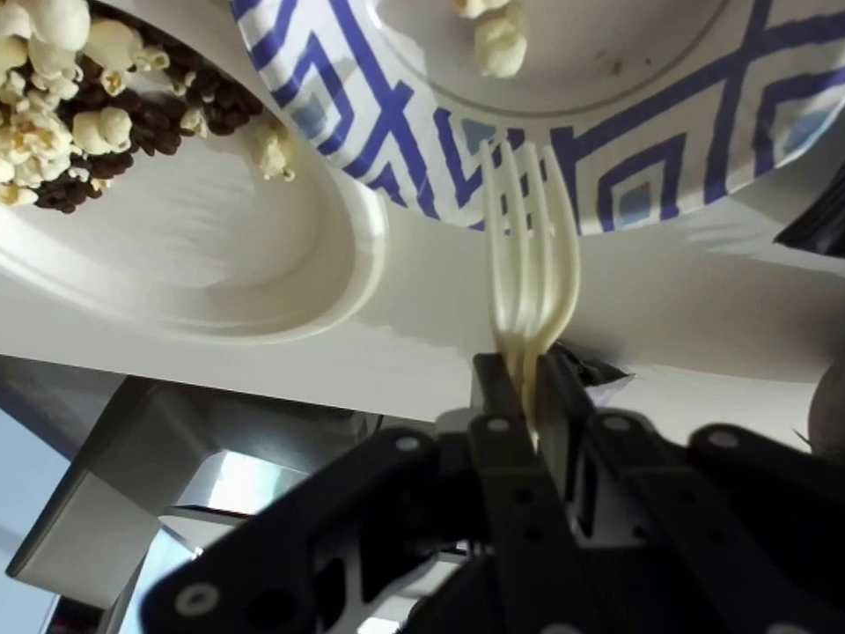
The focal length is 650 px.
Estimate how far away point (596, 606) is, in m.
0.07
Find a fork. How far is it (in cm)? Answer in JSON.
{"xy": [533, 254], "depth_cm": 16.9}
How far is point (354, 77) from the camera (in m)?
0.19
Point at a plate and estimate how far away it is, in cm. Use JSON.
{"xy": [679, 93], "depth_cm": 18.1}
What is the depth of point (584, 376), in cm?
33.2
